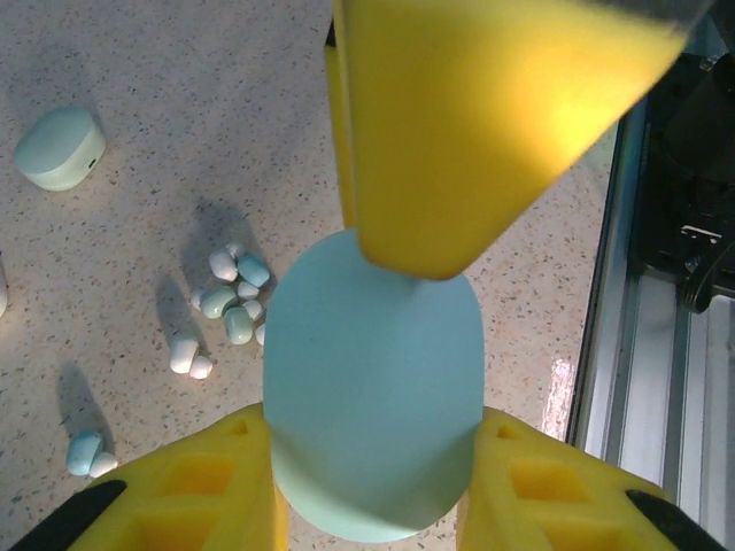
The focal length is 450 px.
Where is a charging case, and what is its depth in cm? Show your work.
Pixel: (62, 148)
Endpoints: (31, 179), (92, 117)
Size in pixels = sqrt((92 - 31)^2 + (179 - 117)^2) = 87 px
Actual size: about 5.6 cm
Distance = focal length * actual size / size in pixels = 450 * 5.6 / 87 = 29.0 cm
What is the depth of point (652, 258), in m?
0.27
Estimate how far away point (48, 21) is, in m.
0.38
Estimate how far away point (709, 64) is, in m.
0.34
